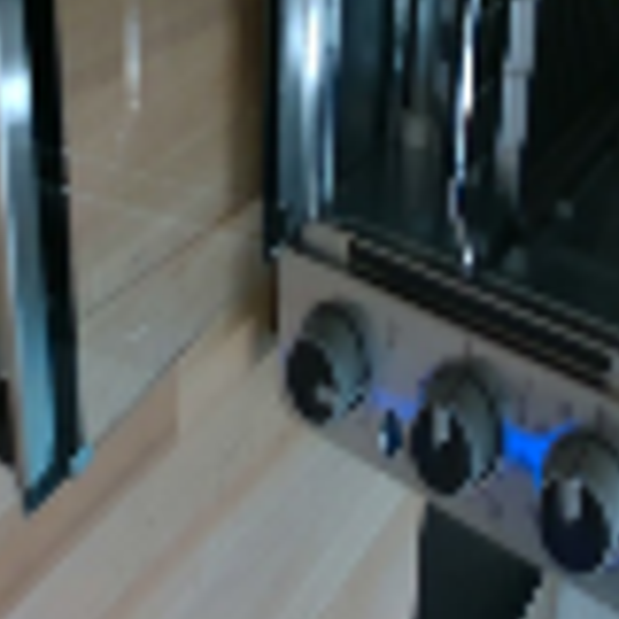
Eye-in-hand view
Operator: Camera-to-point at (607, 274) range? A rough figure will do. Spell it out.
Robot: Four hundred thirty-three millimetres
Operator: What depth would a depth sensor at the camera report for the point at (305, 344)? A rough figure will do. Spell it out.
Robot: Four hundred forty-five millimetres
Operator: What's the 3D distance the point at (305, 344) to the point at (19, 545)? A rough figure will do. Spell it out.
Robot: One hundred forty-six millimetres
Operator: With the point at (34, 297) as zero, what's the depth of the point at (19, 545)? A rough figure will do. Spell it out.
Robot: Fifty-nine millimetres
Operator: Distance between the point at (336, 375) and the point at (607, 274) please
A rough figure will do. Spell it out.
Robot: One hundred twenty-two millimetres
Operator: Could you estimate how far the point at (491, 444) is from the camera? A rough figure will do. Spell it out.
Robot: Four hundred twenty-one millimetres
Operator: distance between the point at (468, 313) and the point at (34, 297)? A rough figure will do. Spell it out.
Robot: One hundred ninety-three millimetres
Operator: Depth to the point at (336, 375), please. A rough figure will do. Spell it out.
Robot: Four hundred thirty-nine millimetres
